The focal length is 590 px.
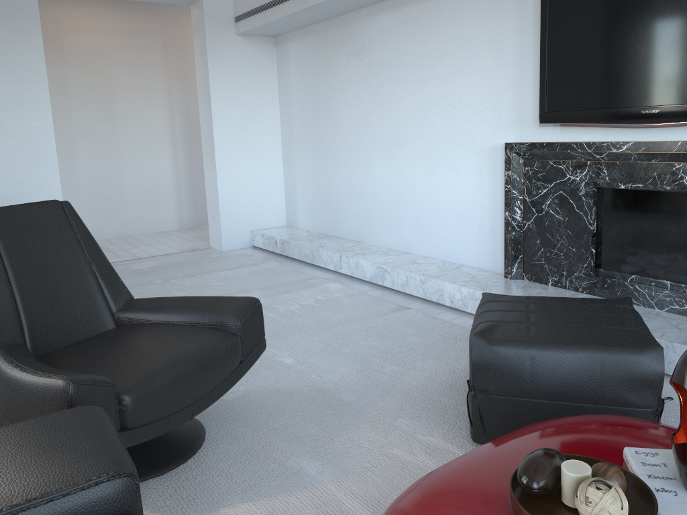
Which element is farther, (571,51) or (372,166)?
(372,166)

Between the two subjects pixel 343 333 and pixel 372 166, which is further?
pixel 372 166

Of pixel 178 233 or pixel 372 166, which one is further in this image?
pixel 178 233

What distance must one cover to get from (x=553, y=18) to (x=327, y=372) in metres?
1.99

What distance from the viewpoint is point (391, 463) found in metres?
1.82

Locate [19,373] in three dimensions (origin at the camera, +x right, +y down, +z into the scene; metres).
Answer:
(-0.85, 0.37, 1.56)

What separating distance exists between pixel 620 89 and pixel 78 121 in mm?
5212

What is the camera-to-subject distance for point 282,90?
5416 millimetres

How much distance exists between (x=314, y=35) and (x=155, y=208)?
9.35ft

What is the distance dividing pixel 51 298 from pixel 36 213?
31 cm

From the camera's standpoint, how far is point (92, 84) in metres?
6.07

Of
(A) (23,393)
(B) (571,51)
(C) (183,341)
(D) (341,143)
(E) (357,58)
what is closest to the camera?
(A) (23,393)

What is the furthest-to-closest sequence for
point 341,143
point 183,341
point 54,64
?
point 54,64, point 341,143, point 183,341

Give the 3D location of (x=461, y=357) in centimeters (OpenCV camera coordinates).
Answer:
(53, 55, 265)

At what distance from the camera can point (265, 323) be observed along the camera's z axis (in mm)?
3247

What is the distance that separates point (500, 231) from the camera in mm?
3483

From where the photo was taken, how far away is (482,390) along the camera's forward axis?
1.87 m

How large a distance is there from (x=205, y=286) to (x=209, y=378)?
2.28m

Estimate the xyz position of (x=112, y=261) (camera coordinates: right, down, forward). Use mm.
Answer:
(-1994, 238, 5129)

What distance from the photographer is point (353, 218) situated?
4732 millimetres

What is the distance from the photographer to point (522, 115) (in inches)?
128

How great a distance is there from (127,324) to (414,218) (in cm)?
236

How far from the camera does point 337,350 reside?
2.81 m
